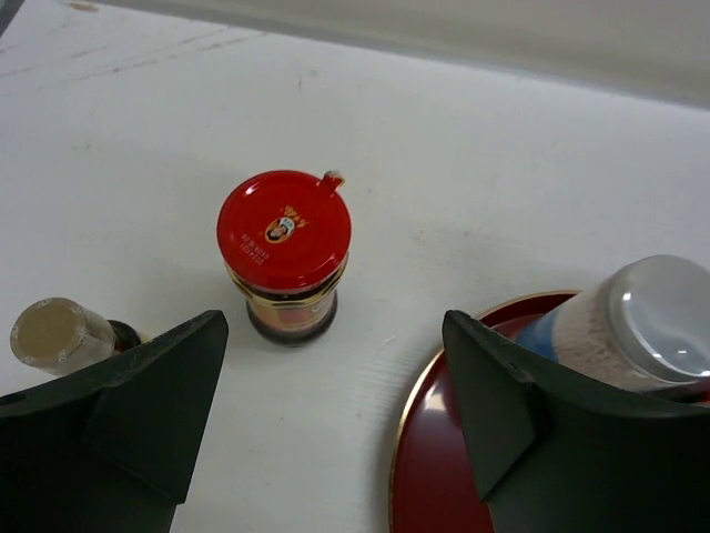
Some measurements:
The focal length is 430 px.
farther target (the spot at (191, 416), the spot at (273, 230)): spot at (273, 230)
camera-nearest of the spot at (569, 404) and the spot at (108, 90): spot at (569, 404)
the spot at (423, 352) camera range (mm): 330
distance the spot at (191, 416) to the spot at (108, 90) (mm): 395
